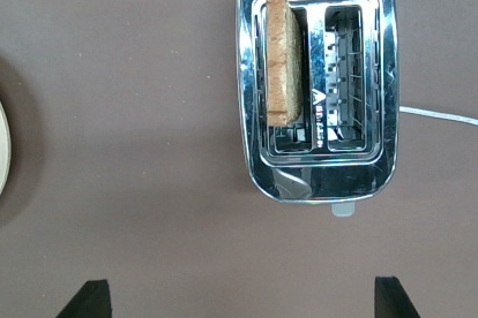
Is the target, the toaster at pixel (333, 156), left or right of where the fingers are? right
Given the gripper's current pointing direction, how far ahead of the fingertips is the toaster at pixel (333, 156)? ~27.4 centimetres
